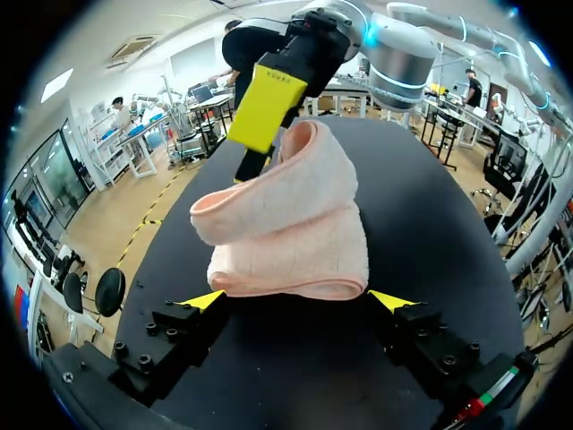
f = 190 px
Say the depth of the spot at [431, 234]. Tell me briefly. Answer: About 25.0 cm.
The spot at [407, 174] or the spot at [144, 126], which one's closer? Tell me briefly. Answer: Looks like the spot at [407, 174].
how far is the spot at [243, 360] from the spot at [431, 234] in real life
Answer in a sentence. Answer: I get 32.0 cm.
